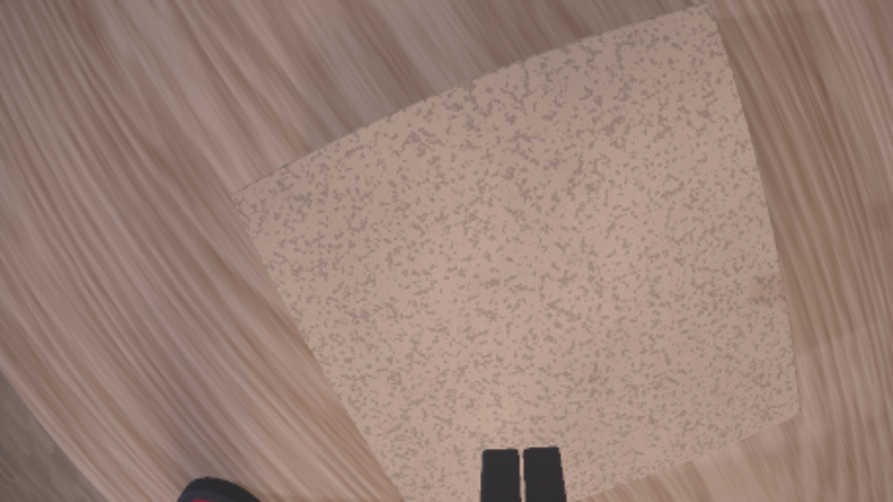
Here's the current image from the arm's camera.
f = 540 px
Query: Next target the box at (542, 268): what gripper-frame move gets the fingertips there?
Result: Approximately 1.1 cm to the right, 2.3 cm up and 9.3 cm forward.
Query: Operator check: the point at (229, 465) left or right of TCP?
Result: I'm going with left.
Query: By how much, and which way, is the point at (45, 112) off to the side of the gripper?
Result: Approximately 32.7 cm to the left.
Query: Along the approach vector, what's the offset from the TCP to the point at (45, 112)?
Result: It's 18.8 cm.
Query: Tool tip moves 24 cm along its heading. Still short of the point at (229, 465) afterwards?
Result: no
